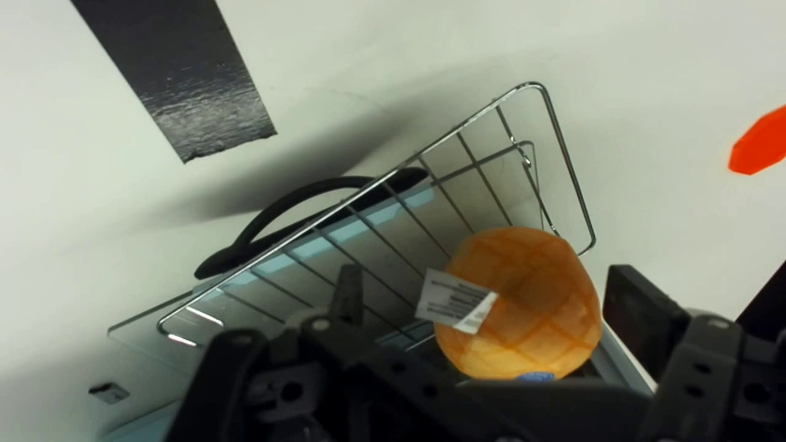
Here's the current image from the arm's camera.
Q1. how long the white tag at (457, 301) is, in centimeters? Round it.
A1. 3 cm

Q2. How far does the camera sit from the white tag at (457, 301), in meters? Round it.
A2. 0.18 m

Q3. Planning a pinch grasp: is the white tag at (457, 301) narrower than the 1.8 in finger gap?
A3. yes

